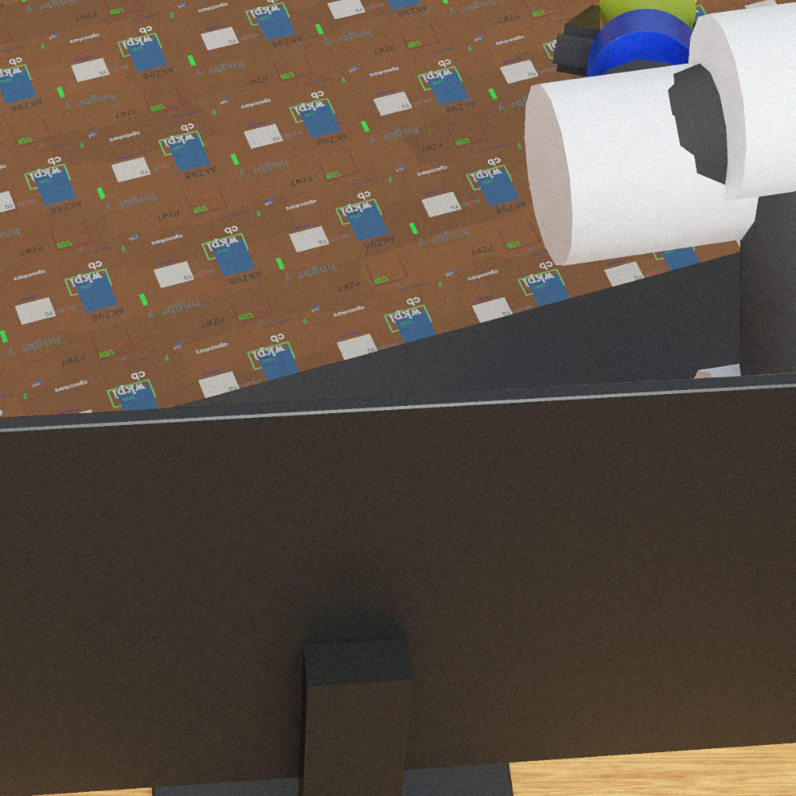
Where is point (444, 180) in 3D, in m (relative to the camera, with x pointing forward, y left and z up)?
(3.191, -0.052, 0.244)

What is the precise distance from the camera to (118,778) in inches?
62.57

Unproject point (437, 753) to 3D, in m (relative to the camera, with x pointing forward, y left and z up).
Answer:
(1.603, -0.022, -0.200)

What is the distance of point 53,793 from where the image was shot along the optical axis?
5.237 ft

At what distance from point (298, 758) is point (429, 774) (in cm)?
17.6

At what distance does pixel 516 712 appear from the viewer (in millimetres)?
1573

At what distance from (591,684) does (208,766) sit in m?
0.22

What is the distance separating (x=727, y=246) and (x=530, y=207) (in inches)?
8.78

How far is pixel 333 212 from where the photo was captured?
315.7 cm

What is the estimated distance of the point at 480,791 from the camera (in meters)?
1.74

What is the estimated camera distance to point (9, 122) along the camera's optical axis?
10.535 feet

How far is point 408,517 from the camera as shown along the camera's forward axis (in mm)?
1398

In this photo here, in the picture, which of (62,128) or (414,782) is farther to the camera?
(62,128)

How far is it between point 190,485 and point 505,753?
34.1cm

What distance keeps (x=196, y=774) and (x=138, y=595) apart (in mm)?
199

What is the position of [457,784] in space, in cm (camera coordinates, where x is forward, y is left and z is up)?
(174.6, -3.6, -23.7)

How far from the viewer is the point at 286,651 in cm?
149.3

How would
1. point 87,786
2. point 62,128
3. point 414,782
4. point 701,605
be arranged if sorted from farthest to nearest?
point 62,128
point 414,782
point 87,786
point 701,605

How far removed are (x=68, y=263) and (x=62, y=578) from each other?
5.628 feet

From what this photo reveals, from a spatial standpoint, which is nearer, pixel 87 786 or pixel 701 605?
pixel 701 605

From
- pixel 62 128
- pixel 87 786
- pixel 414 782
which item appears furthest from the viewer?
pixel 62 128

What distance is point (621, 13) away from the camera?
1945 millimetres

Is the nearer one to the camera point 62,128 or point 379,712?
point 379,712
